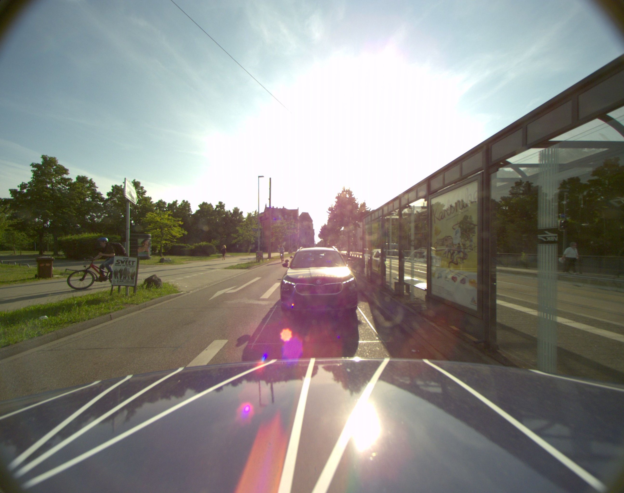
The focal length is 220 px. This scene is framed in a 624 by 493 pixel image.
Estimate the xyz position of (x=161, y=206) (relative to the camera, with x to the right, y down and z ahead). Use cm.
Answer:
(-2935, -827, 4243)

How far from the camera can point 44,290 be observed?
7.71 metres

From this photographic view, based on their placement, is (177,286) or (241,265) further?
(241,265)

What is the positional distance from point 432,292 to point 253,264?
17031 millimetres

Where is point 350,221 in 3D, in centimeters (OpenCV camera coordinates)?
(284, -207, 1649)

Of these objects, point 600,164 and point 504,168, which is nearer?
point 504,168

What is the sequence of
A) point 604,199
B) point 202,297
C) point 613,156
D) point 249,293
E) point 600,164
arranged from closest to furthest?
point 613,156 < point 600,164 < point 202,297 < point 249,293 < point 604,199

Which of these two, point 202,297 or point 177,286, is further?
point 177,286

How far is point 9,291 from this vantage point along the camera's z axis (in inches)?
292

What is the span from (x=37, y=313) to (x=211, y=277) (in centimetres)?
725

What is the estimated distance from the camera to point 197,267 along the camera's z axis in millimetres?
16730

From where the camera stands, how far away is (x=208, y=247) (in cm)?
3426

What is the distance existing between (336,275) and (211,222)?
2345 inches

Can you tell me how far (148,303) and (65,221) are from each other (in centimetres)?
3696

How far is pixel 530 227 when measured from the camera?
882 inches

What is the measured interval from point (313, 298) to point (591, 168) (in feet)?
15.3

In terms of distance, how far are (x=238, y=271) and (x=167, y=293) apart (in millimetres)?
7405

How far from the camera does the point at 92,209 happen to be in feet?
114

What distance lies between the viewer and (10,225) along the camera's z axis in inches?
674

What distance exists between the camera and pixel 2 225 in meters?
16.3

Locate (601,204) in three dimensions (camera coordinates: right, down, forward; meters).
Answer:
(23.47, -3.63, 17.85)

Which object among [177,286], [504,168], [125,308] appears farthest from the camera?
[177,286]

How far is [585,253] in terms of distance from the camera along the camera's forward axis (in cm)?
1989
